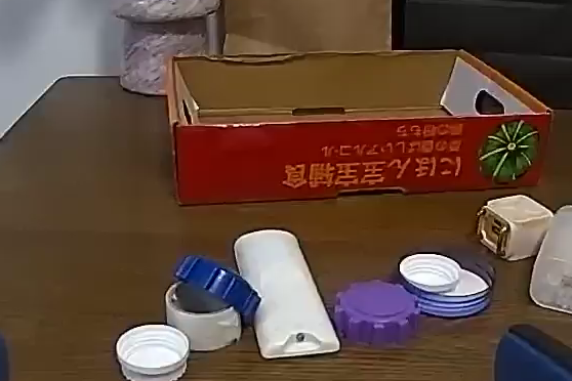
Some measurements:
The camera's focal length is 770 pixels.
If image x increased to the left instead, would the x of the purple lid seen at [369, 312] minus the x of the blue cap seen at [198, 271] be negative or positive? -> Negative
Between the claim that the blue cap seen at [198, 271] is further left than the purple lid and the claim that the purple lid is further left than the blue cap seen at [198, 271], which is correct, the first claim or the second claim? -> The first claim
